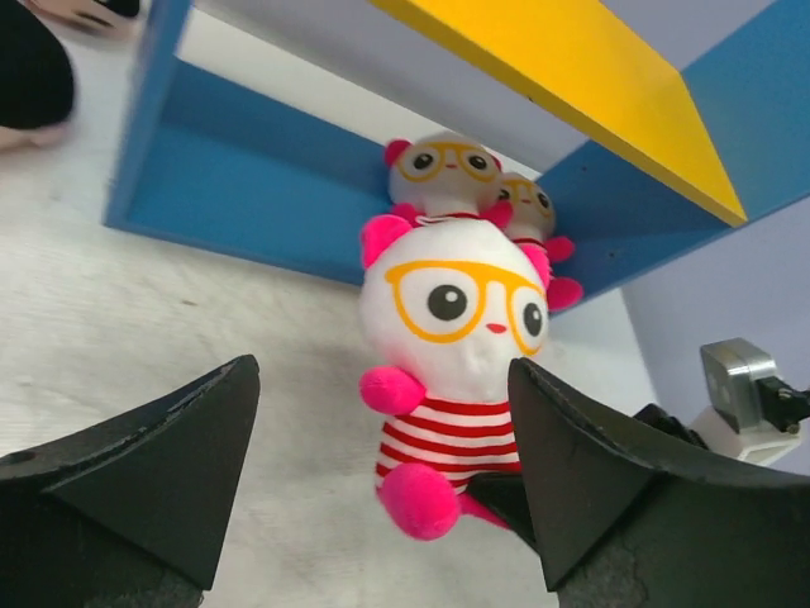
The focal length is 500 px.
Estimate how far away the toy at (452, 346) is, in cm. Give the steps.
True span ≈ 17.5 cm
Edge pixels: (446, 532), (457, 219)
Apparent span = √((457 − 446)² + (532 − 219)²) = 313 px
Distance from the camera = focal length × true span / apparent span = 500 × 17.5 / 313 = 28.0 cm
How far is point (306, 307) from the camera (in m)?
0.468
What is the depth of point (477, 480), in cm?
28.9
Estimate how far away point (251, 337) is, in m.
0.423
